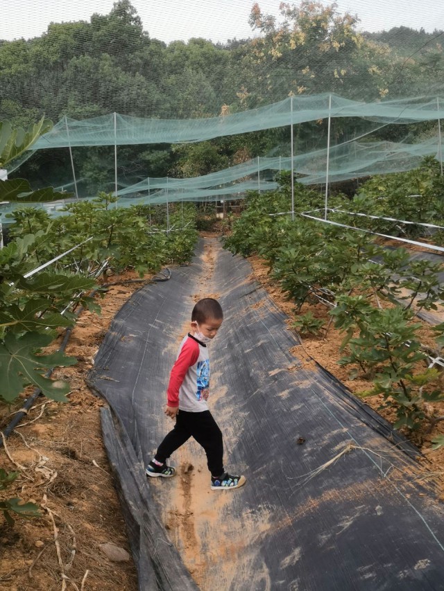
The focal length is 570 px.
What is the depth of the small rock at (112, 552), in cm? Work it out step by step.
Endpoints: (99, 545), (129, 560)
Physical size ≈ 15.3 cm
Size in pixels = sqrt((129 - 99)^2 + (560 - 545)^2) = 34 px
Depth = focal length * physical size / size in pixels = 570 * 15.3 / 34 = 256.5 cm
